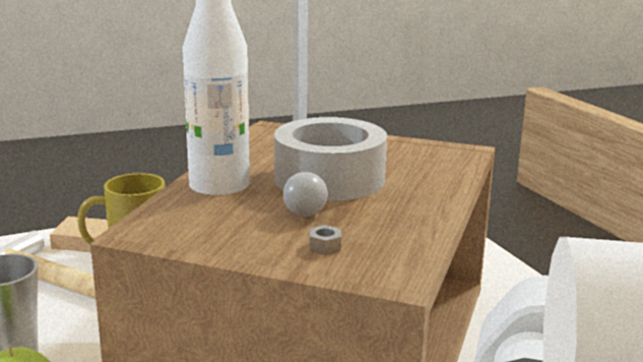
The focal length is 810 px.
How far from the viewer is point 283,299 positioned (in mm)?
624

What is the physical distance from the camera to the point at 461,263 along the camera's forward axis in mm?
956

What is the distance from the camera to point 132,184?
103.3 cm

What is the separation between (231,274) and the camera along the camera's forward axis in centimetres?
63.2

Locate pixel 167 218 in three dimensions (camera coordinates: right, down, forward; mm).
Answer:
(-139, 34, 722)

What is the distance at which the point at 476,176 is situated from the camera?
0.830m

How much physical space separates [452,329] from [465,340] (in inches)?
0.96

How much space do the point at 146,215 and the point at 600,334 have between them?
1.754ft

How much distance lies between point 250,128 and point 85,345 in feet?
1.028

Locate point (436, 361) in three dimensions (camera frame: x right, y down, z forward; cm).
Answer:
(11.3, 17.8, 80.9)

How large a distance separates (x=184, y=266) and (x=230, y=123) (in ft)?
0.542

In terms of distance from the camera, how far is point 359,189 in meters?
0.769

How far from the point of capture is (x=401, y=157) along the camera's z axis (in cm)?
88.1

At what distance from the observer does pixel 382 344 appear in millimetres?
609

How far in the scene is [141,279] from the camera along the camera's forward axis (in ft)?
2.176

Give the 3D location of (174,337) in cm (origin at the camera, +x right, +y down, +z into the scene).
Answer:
(-12.4, 13.1, 67.3)
